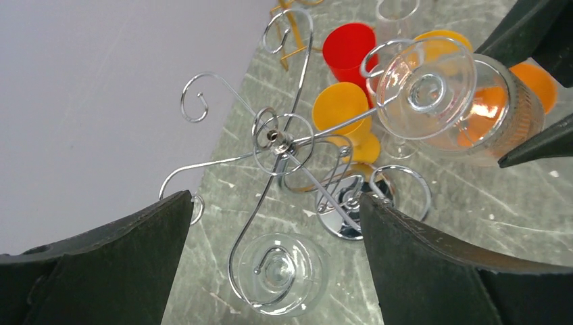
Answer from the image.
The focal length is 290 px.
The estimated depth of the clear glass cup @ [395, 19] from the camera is 41 centimeters.
